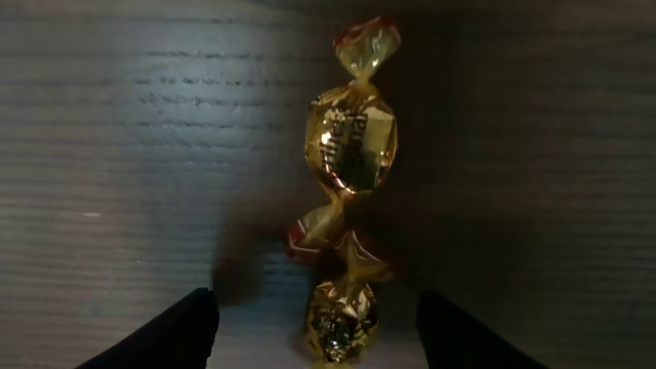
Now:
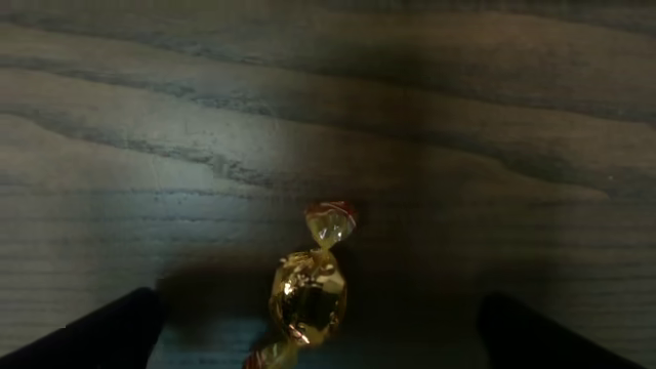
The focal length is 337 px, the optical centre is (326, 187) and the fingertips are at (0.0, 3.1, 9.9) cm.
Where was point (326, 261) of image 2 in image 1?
[367, 92]
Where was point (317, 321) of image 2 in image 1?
[364, 164]
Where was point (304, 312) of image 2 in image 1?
[346, 153]
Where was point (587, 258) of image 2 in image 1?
out of view
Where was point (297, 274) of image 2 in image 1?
[335, 108]
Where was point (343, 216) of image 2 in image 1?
[383, 32]
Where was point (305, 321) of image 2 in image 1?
[351, 167]
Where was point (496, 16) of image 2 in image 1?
out of view
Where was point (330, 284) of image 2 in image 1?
[376, 115]
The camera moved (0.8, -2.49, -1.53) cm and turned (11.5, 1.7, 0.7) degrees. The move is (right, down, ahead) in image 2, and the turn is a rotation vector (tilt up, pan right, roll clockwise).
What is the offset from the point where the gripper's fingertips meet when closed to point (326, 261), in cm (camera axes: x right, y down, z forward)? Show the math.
Same point in image 1: (367, 92)
Lens distortion: small
Without the rotation = (367, 92) rotated by (-11.5, -1.7, -0.7) degrees = (355, 162)
Disparity in y = 162 - 261 = -99 px
Pixels from centre = 162 - 187 = -25 px
Depth = (focal length × move down - pixels from centre × move ahead) / disparity = (337 × (-2.49) - (-25) × (-1.53)) / (-99) = (-839.13 - 38.25) / (-99) = -877.38 / (-99) = 8.9 cm
Right of the camera = (x - centre x) × depth / focal length = (326 - 326) × 8.9 / 337 = 0.0 cm
Down from the camera = (y - centre y) × depth / focal length = (261 - 187) × 8.9 / 337 = 2.0 cm
Offset = (right, down, depth) - fingertips = (0.0, 2.0, 8.9) - (0.0, 3.1, 9.9) = (0.0, -1.1, -1.0) cm
Between the fingers? maybe
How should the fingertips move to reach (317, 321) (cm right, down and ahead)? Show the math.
Same point in image 1: (364, 164)
Lens distortion: small
Without the rotation = (364, 164) rotated by (-11.5, -1.7, -0.7) degrees = (354, 232)
Disparity in y = 232 - 321 = -89 px
Pixels from centre = 232 - 187 = 45 px
Depth = (focal length × move down - pixels from centre × move ahead) / disparity = (337 × (-2.49) - 45 × (-1.53)) / (-89) = (-839.13 - (-68.85)) / (-89) = -770.28 / (-89) = 8.7 cm
Right of the camera = (x - centre x) × depth / focal length = (317 - 326) × 8.7 / 337 = -0.2 cm
Down from the camera = (y - centre y) × depth / focal length = (321 - 187) × 8.7 / 337 = 3.5 cm
Offset = (right, down, depth) - fingertips = (-0.2, 3.5, 8.7) - (0.0, 3.1, 9.9) = (-0.2, 0.4, -1.2) cm
Between the fingers? yes
